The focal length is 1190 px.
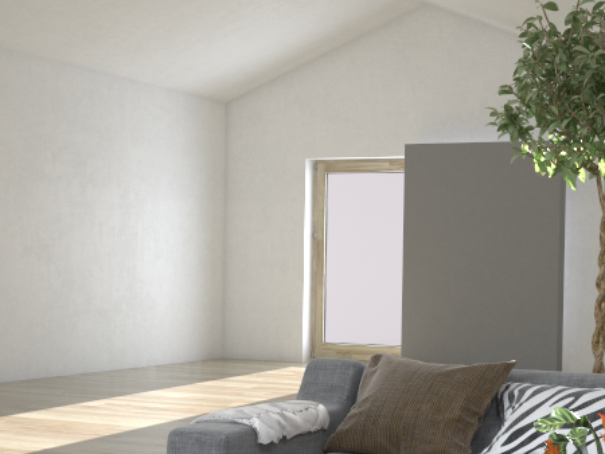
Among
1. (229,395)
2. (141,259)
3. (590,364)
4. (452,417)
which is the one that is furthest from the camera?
(141,259)

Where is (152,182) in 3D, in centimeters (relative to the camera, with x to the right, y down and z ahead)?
(-146, -43, 1205)

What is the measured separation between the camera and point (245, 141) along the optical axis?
42.9 ft

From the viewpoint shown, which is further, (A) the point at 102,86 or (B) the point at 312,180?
(B) the point at 312,180

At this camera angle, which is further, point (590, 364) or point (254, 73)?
point (254, 73)

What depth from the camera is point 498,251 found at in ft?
37.1

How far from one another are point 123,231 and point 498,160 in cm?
364

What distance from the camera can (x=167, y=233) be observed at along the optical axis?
12.3 meters

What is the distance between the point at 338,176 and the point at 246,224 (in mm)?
1137

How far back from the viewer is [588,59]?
381 cm

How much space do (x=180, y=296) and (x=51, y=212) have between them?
209 centimetres

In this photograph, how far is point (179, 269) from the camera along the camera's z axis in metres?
12.4

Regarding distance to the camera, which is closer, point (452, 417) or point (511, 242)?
point (452, 417)

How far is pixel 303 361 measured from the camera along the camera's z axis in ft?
41.5

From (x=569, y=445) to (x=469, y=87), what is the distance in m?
8.76

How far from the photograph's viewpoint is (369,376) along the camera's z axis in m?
3.99

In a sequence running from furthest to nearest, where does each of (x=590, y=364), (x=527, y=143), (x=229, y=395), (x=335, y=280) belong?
1. (x=335, y=280)
2. (x=590, y=364)
3. (x=229, y=395)
4. (x=527, y=143)

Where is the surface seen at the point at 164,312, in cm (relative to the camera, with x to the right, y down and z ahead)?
(-137, 87, 1221)

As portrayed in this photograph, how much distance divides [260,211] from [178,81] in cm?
169

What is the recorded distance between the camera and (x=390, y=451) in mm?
3694

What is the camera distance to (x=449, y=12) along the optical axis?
11979 millimetres

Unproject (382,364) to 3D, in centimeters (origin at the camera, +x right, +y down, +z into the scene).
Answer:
(27, 46, 394)

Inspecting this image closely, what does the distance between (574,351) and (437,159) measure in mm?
2296
